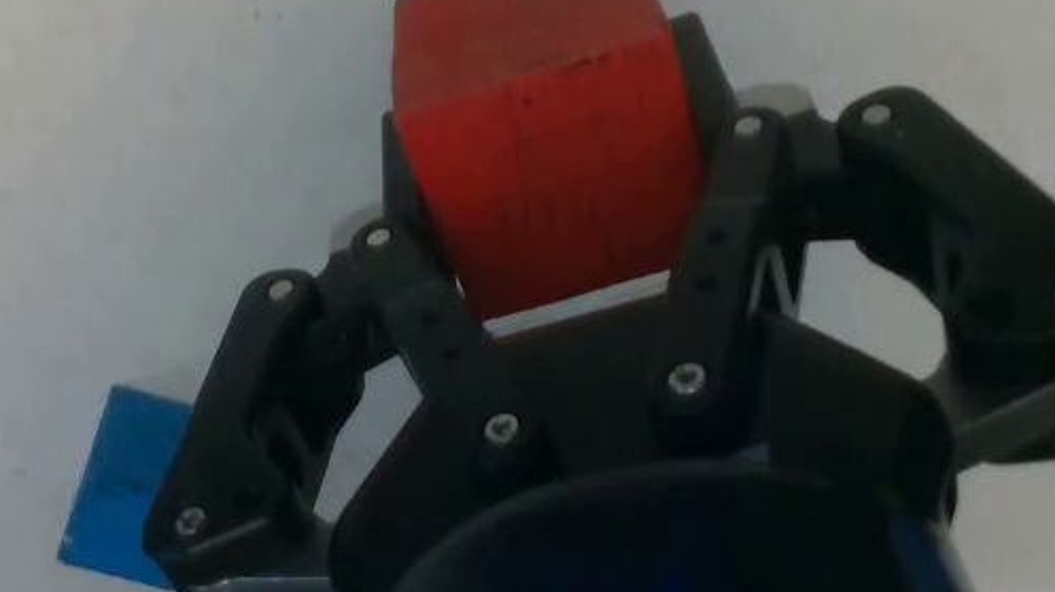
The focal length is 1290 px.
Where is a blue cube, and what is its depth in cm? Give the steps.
Pixel: (126, 482)
Edges: (112, 576), (157, 395)
Apparent size = sqrt((157 - 112)^2 + (576 - 395)^2) = 187 px
True size ≈ 6.9 cm
Depth = focal length * true size / apparent size = 1290 * 6.9 / 187 = 47.6 cm
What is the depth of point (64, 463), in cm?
52.1
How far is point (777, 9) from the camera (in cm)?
39.3
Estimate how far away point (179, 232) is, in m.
0.45
